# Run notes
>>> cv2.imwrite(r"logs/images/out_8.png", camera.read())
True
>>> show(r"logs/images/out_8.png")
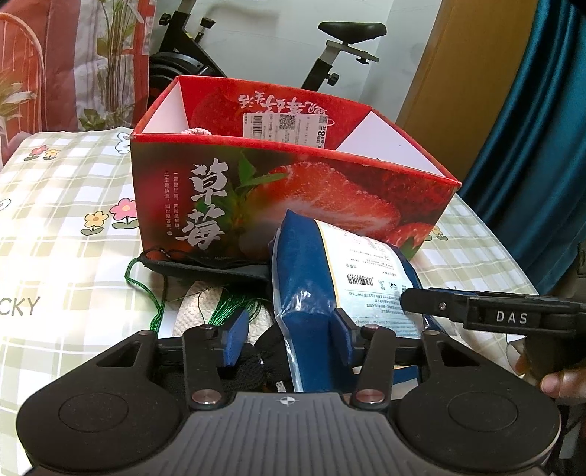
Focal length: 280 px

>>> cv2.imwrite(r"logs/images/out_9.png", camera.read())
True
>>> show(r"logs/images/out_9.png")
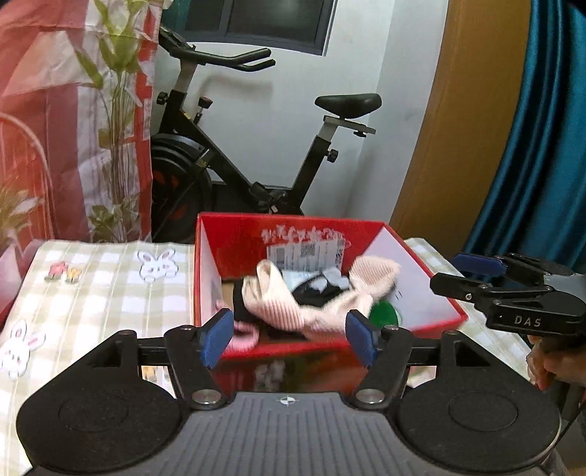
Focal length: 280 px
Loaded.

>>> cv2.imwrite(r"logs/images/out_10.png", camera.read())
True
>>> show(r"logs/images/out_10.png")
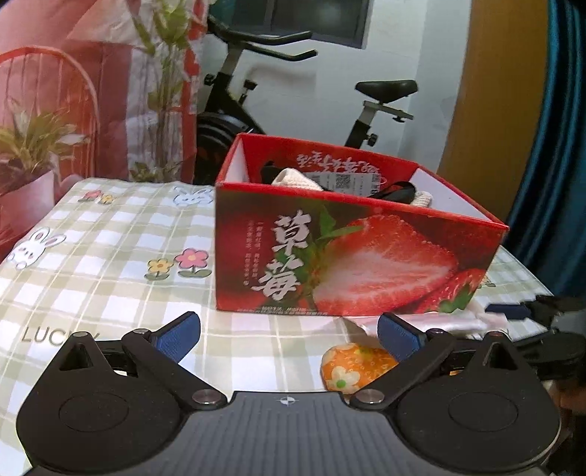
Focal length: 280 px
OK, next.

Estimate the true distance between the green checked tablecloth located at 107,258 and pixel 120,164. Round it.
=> 45 cm
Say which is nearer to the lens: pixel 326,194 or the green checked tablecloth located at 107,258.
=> pixel 326,194
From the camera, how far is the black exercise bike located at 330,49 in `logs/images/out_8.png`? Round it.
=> 85 cm
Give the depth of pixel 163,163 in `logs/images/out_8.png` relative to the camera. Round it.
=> 18 cm
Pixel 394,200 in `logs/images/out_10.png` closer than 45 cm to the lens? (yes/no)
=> yes
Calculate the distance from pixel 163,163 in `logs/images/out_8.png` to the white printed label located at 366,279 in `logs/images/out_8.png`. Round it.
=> 17 cm
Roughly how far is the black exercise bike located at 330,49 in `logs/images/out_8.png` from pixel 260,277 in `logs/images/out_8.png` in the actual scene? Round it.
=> 99 cm
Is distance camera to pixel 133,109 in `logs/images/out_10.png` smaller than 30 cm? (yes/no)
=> no
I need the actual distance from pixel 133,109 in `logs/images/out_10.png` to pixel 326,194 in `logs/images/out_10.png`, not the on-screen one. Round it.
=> 67 cm
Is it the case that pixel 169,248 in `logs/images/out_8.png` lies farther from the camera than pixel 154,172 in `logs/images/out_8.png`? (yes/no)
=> yes
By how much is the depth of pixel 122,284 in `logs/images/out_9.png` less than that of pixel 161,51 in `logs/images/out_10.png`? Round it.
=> 22 cm
